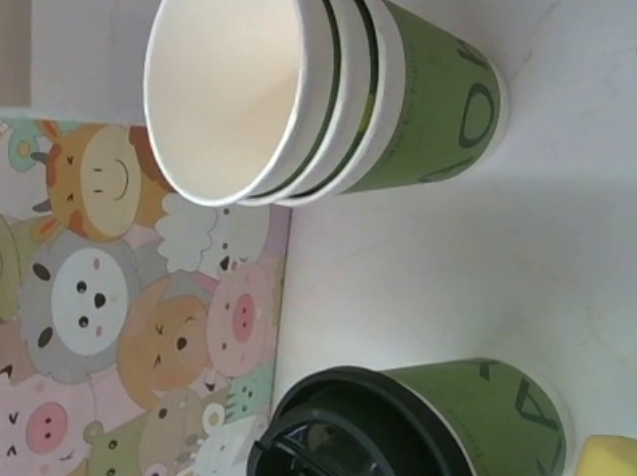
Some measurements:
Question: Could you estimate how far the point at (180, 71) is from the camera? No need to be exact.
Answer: 9 inches

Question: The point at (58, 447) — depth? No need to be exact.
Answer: 11 inches

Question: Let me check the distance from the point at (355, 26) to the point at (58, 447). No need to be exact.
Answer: 9 inches

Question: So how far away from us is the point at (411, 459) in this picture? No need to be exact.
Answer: 8 inches

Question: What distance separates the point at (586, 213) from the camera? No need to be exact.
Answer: 11 inches

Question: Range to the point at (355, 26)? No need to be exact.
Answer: 8 inches

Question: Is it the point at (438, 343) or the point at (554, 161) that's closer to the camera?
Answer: the point at (554, 161)

